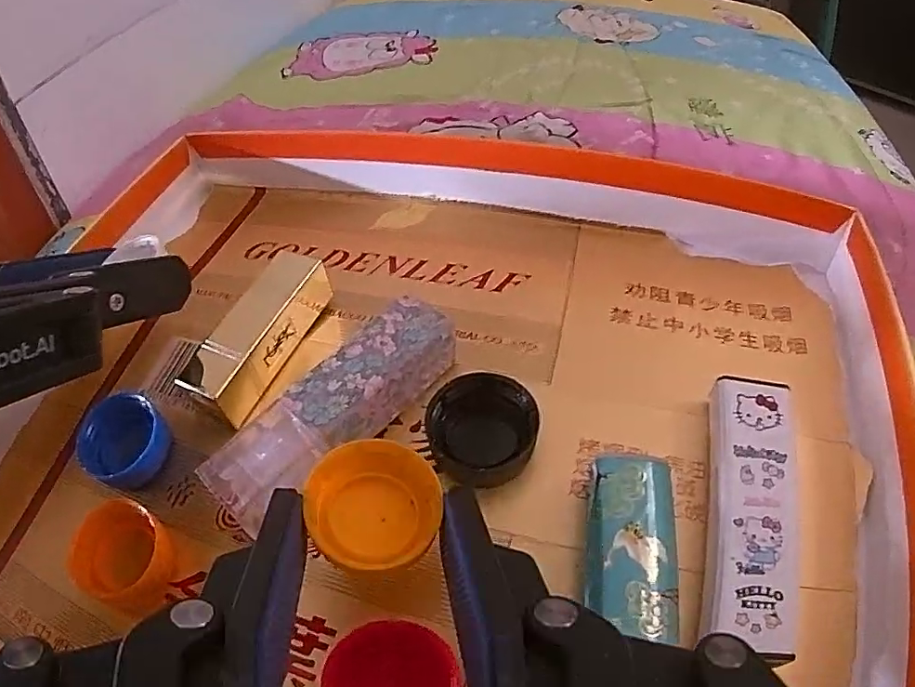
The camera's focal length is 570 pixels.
the orange cap located at (x=373, y=502) depth (from camera) (millimetres): 123
required jaw opening for the gold box (millimetres): 24
the red cap located at (x=389, y=682) distance to camera (millimetres): 115
the teal lighter depth estimate (millimetres): 123
